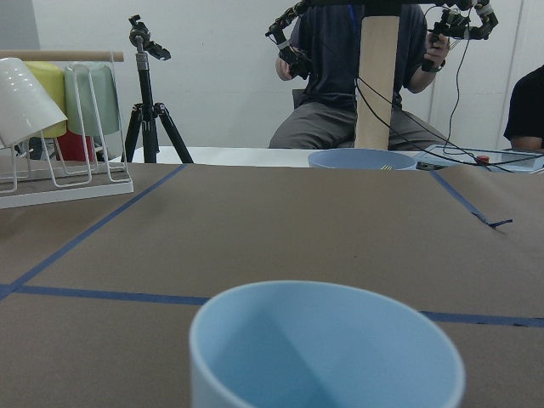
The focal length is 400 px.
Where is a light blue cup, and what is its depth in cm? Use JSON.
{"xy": [282, 343], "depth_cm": 17.3}
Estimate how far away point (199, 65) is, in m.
2.390
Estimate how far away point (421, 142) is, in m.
1.368
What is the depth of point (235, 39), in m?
2.325
